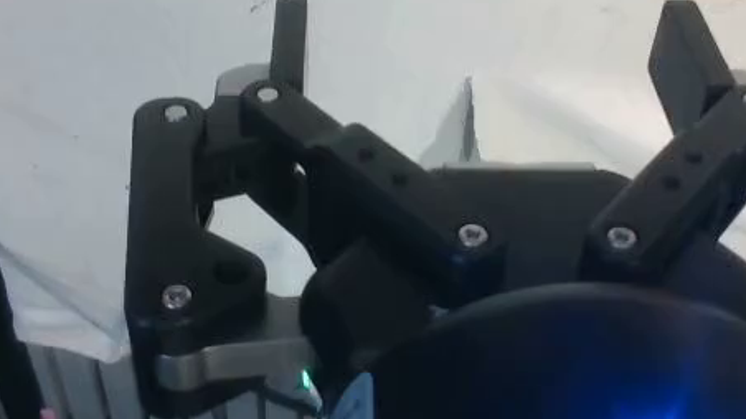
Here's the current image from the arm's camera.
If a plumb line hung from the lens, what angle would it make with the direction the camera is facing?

49°

